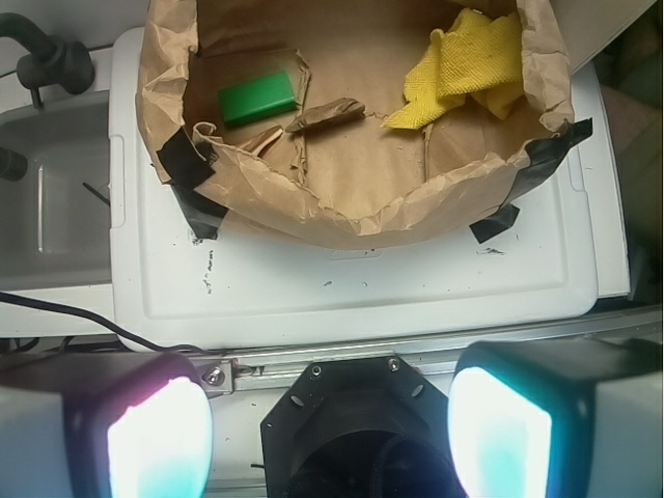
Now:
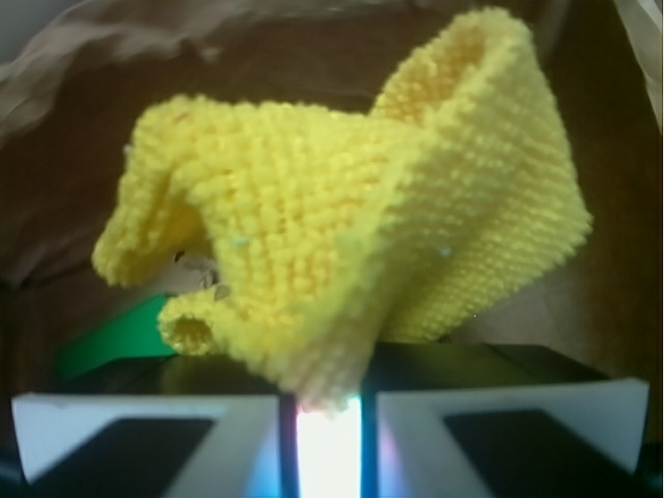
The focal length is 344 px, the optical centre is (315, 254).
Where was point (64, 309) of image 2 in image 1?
[218, 69]
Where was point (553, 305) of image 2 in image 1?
[482, 134]
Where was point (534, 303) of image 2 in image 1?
[473, 131]
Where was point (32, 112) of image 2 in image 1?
out of view
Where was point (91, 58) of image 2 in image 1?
out of view
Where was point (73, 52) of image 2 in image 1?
out of view
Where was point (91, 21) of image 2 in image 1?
out of view
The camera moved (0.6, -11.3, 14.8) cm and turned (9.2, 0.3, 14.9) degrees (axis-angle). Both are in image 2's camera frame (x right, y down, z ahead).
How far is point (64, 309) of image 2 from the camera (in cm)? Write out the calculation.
Same point in image 1: (218, 69)
Lens distortion: too large to triangulate
Depth by eye ≈ 16.1 cm
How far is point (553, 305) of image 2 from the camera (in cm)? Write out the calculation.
Same point in image 1: (482, 134)
Lens distortion: too large to triangulate
Depth by eye ≈ 15.3 cm
